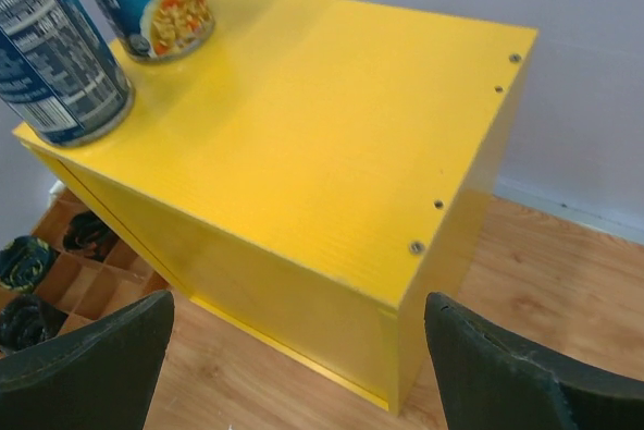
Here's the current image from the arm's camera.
To bring the Progresso Chicken Noodle can near 162,24 toward the slim can near 39,51, should the gripper drag it rightward in the image?
a. yes
b. no
b.
Would sliding the slim can near 39,51 leftward in the image start closing the horizontal gap to the Progresso Chicken Noodle can near 162,24?
a. no
b. yes
a.
